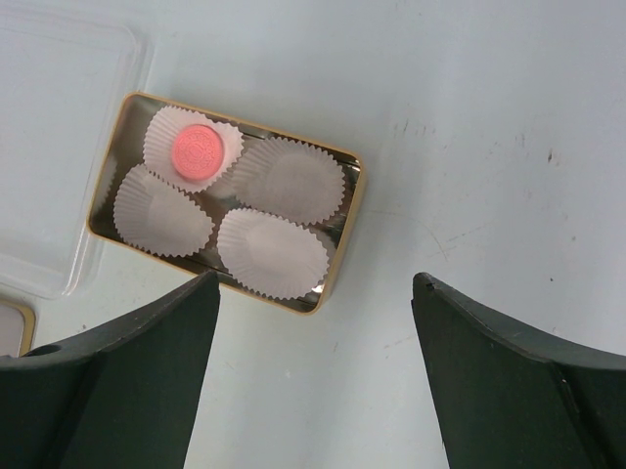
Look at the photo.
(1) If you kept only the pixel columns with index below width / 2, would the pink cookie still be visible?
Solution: yes
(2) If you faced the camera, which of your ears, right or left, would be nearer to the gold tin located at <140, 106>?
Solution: right
